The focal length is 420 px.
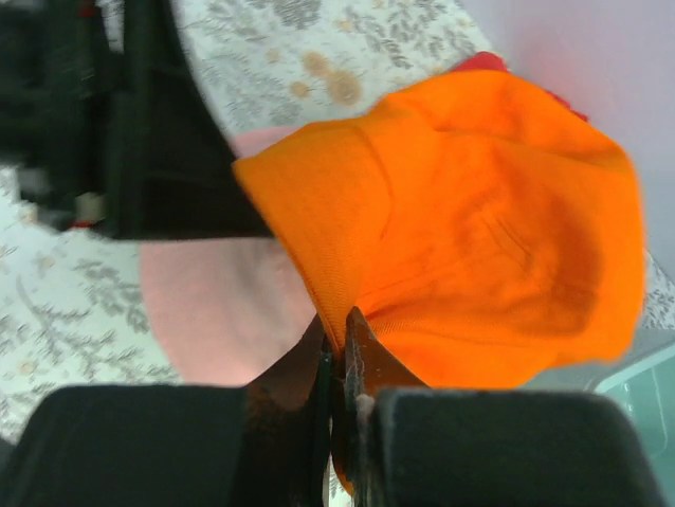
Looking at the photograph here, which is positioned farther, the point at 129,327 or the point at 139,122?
the point at 129,327

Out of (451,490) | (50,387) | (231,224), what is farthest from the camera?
(50,387)

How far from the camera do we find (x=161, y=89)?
5.82 inches

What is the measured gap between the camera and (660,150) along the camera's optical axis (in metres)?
0.55

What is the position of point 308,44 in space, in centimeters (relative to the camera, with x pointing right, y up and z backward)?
(-3.3, 23.7, -47.1)

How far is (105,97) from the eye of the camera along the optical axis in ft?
0.46

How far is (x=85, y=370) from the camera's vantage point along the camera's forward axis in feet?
1.18

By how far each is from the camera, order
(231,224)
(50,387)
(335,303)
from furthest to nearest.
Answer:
(50,387)
(231,224)
(335,303)

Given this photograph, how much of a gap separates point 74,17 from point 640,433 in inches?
31.73

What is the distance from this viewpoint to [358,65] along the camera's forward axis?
494mm

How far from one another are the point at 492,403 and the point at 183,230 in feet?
0.51

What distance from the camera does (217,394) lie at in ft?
0.11

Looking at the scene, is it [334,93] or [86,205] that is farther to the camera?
[334,93]

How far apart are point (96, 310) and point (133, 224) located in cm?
27.3

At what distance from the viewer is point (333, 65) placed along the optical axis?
0.48 metres

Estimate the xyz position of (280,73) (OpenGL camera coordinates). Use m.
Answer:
(-0.062, 0.197, -0.455)

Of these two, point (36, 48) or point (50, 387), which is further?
point (50, 387)

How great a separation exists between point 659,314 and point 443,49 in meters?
0.57

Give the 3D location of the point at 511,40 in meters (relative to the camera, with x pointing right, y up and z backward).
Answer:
(0.237, 0.290, -0.560)

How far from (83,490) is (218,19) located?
19.39 inches

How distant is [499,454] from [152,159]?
0.15m

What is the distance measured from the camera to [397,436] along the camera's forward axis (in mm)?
32

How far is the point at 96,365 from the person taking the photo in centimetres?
36.4
